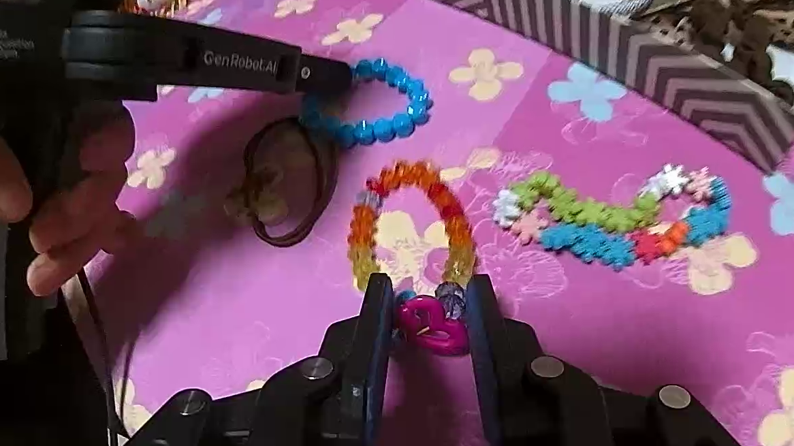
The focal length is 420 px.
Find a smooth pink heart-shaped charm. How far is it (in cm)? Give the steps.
Location: (425, 326)
Endpoints: (403, 301), (459, 354)
Span in pixels = √((459 - 403)² + (354 - 301)²) = 77 px
Real span ≈ 2.5 cm
Distance = focal length · real span / span in pixels = 420 · 2.5 / 77 = 13.6 cm
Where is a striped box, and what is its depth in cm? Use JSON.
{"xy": [702, 89], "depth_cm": 14.5}
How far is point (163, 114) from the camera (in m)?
0.265
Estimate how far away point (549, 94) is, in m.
0.193
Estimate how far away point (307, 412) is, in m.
0.065
